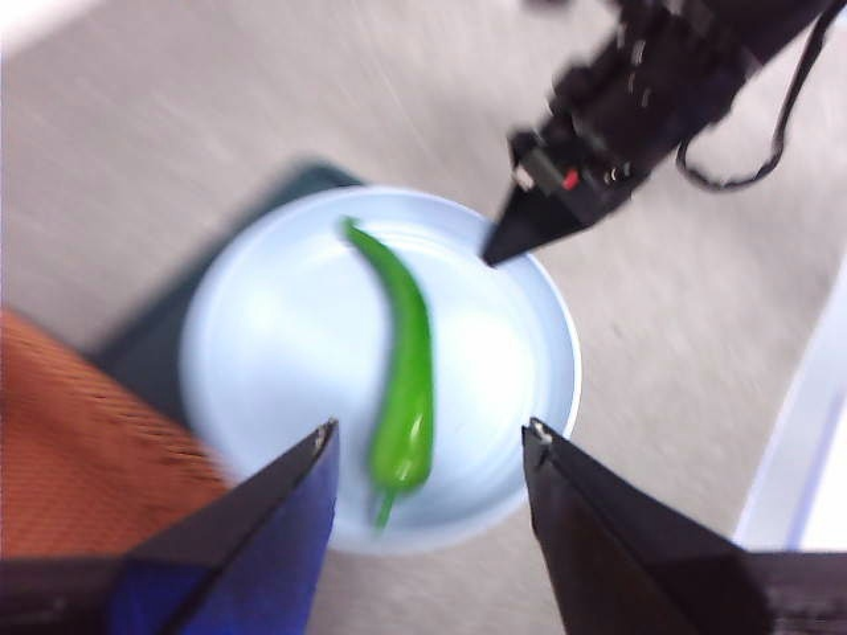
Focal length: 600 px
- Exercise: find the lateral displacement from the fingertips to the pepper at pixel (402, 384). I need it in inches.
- left: 0.7 inches
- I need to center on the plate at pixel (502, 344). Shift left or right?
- right
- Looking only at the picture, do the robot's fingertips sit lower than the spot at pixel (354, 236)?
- yes
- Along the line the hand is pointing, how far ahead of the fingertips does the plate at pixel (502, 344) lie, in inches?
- 10.4 inches
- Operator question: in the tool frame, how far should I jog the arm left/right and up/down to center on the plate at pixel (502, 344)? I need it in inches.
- right: 1.9 inches / down: 3.5 inches
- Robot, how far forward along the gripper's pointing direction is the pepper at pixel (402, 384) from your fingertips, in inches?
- 7.3 inches
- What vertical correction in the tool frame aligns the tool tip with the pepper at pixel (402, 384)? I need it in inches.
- down: 3.1 inches
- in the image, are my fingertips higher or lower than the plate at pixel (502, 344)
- lower
